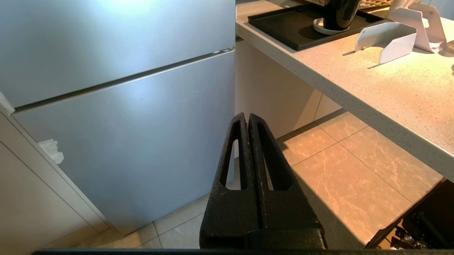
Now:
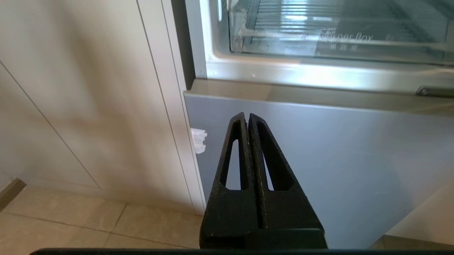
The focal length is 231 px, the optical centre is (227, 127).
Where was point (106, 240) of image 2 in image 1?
out of view
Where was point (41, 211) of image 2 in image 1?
out of view
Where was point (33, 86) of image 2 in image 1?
out of view
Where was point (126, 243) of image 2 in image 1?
out of view
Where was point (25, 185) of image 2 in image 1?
out of view
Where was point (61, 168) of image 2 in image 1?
out of view
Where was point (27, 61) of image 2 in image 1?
out of view
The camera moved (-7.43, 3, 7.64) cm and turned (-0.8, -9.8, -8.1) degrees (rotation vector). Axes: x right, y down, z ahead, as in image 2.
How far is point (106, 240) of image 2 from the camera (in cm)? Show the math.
Match in image 1: out of view, so can't triangulate
Depth ≈ 103.9 cm
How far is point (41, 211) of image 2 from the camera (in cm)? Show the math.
Match in image 1: out of view, so can't triangulate
Depth ≈ 113.7 cm
